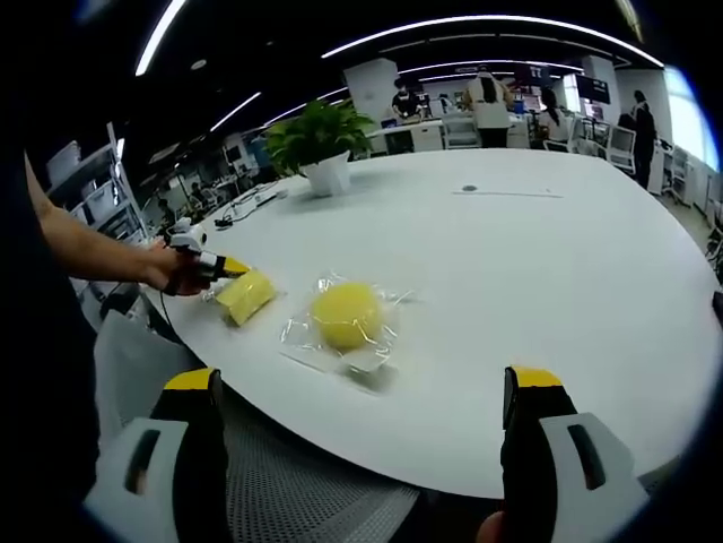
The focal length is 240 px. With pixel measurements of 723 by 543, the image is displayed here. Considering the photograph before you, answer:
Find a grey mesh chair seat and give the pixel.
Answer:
[293,498]

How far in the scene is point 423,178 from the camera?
690 millimetres

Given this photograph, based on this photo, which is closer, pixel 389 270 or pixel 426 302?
pixel 426 302

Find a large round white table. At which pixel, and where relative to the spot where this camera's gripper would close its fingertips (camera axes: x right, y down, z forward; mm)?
[543, 260], offset (253, -65, 148)

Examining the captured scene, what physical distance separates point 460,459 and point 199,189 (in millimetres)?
6722

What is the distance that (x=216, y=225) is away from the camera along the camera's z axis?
0.949 metres

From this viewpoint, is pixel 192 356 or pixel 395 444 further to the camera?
pixel 192 356

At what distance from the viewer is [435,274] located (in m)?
0.324

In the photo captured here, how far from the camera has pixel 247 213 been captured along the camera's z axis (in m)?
0.985

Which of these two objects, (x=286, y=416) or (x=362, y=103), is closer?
(x=286, y=416)

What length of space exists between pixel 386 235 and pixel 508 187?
357mm

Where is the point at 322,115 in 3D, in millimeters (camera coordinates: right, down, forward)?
(-123, -458, 610)

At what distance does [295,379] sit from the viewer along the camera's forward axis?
0.241 metres

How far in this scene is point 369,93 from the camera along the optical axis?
459.4 centimetres

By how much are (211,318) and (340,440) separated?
348 mm

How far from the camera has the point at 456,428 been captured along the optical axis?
0.513ft

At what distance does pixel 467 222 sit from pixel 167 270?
0.577 meters

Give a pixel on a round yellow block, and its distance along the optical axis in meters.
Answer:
[346, 316], 0.250 meters

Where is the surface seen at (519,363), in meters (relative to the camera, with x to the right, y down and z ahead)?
(0.152, 0.094, 0.182)

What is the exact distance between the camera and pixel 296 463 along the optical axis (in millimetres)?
163

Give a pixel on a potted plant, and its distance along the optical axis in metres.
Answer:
(321, 144), 0.651 metres
